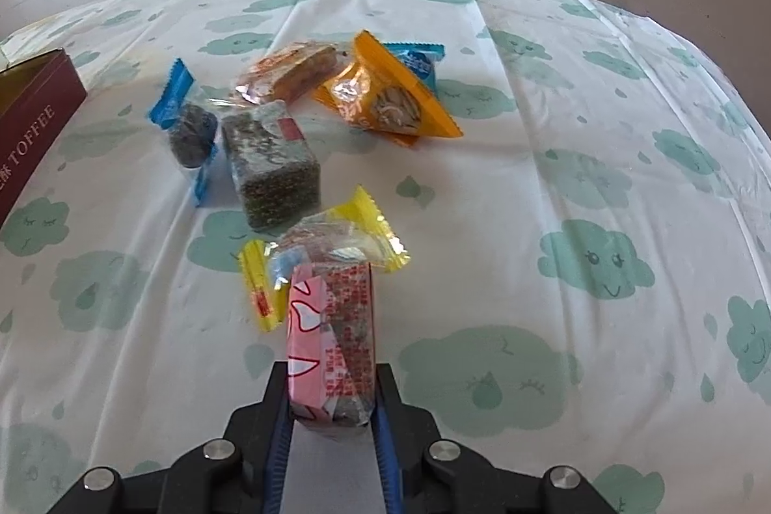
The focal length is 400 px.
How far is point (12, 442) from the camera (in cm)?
12.7
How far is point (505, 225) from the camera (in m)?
0.172
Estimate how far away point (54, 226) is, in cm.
19.6
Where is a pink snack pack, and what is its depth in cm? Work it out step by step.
Pixel: (331, 370)
Edge pixels: (287, 345), (373, 344)
Apparent span = sqrt((373 - 287)^2 + (345 - 344)^2) = 86 px
Physical span ≈ 2.4 cm
Depth = focal length * physical span / apparent span = 400 * 2.4 / 86 = 11.2 cm
